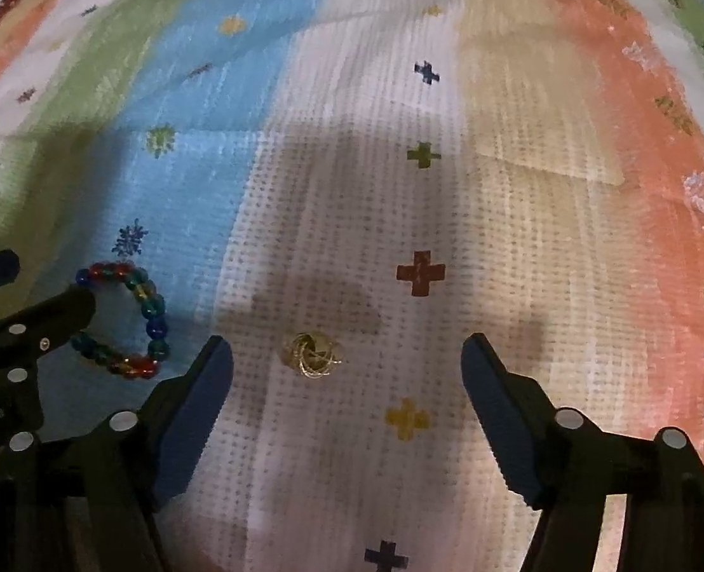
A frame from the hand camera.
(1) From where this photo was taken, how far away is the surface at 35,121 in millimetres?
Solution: About 202 millimeters
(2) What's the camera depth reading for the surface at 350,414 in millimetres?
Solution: About 141 millimeters
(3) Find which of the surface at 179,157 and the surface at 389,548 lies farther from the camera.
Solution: The surface at 179,157
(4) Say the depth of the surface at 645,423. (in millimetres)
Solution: About 134 millimeters
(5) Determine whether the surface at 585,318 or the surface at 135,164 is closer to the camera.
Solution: The surface at 585,318
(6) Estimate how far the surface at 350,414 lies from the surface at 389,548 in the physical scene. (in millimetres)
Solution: About 57 millimeters
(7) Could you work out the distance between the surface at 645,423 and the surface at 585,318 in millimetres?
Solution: About 62 millimeters
